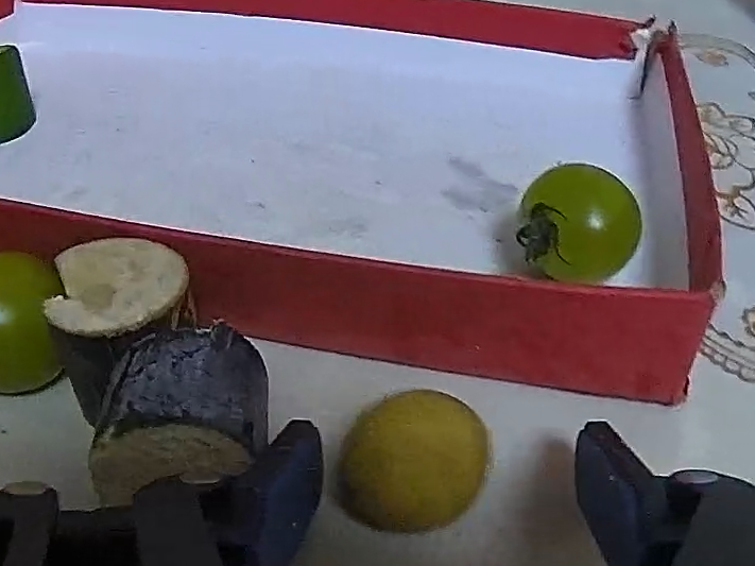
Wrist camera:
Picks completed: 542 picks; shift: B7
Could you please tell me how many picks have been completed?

542 picks

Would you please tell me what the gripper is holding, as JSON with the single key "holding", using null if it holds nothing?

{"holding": null}

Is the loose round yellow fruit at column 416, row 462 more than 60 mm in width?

nope

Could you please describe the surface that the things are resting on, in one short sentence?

It is a pale surface with a decorative brownish pattern visible on the right.

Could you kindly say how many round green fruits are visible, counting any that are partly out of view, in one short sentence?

There are two round green fruits visible.

